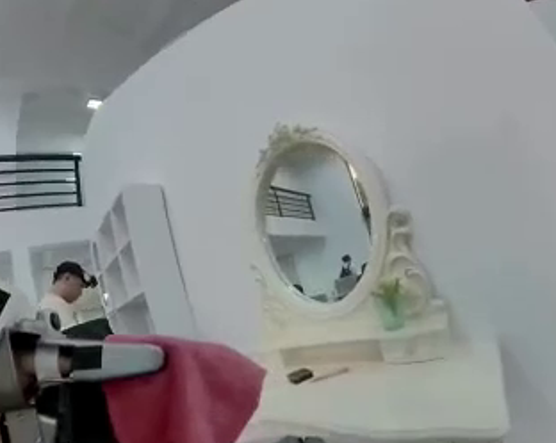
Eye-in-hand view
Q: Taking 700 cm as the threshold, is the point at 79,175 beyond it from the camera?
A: No.
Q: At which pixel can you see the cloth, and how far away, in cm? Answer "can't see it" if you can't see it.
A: 188,395, 19.9 cm
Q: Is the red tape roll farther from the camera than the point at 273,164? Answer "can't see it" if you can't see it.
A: can't see it
